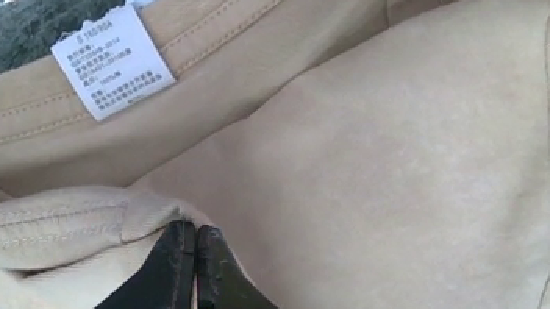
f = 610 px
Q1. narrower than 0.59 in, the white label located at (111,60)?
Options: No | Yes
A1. No

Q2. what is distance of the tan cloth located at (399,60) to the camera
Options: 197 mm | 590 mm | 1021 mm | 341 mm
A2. 197 mm

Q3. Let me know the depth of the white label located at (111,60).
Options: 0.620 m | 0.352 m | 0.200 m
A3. 0.200 m

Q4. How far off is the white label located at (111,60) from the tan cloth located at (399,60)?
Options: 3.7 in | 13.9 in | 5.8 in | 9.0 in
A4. 3.7 in

